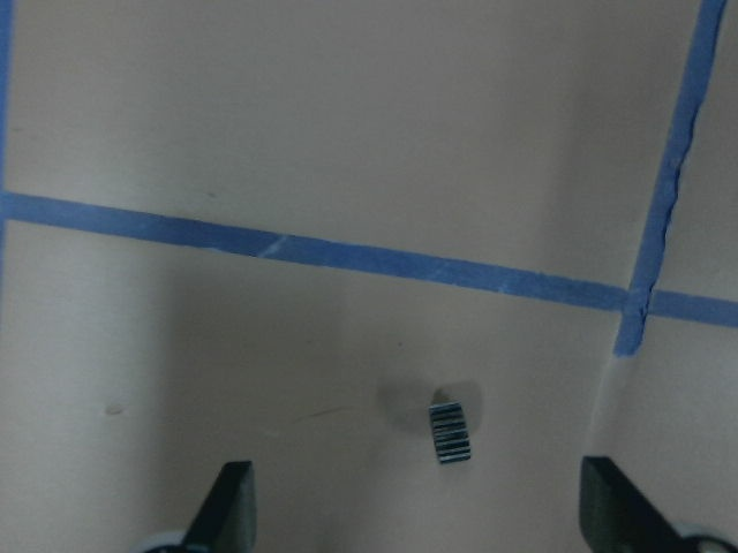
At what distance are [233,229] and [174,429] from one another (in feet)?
0.28

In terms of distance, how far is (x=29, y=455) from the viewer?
220mm

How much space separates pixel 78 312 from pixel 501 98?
180mm

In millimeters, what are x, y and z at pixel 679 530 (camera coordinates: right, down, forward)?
(132, 111, 235)

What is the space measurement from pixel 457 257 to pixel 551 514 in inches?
4.71

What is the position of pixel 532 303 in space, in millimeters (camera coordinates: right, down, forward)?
(60, 10, 212)

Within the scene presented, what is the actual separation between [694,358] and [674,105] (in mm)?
100

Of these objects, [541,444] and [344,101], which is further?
[541,444]

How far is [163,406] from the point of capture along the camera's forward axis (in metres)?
0.22

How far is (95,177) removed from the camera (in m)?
0.20

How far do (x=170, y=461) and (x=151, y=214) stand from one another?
0.333 feet

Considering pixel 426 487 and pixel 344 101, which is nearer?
pixel 344 101

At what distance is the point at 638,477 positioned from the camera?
0.23 meters

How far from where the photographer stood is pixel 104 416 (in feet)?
0.71

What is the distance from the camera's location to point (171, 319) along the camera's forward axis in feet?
0.69

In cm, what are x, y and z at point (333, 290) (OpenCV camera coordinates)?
(-1.7, 0.5, 20.9)

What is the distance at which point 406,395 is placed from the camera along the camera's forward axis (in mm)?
218

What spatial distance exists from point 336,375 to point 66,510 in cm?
12.9

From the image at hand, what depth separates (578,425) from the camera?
222mm

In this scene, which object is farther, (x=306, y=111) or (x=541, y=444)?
(x=541, y=444)

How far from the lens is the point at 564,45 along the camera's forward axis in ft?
0.63
